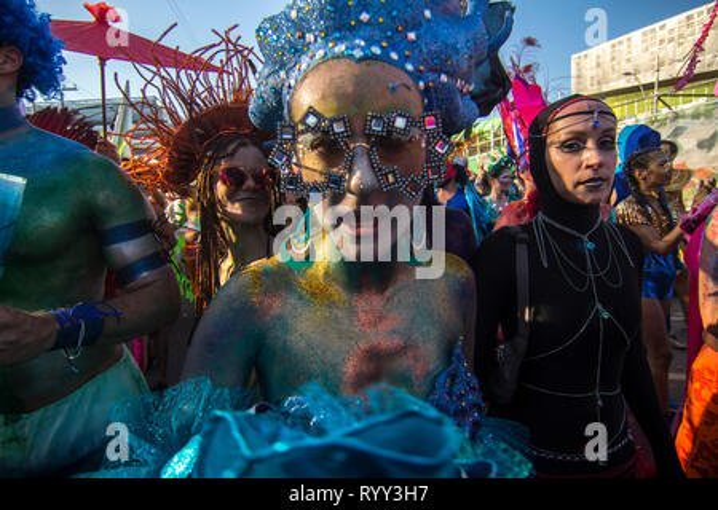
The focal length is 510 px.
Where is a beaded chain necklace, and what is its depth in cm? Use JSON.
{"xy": [595, 311], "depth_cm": 108.4}
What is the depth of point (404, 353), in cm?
79.4
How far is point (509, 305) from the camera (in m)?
1.111
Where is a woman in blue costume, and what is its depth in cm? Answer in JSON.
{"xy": [654, 244], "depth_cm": 213.9}
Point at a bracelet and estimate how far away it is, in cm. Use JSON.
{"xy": [80, 327], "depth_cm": 85.3}
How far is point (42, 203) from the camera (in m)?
0.914
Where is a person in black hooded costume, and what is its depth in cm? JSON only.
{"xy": [572, 309], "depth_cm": 108.2}
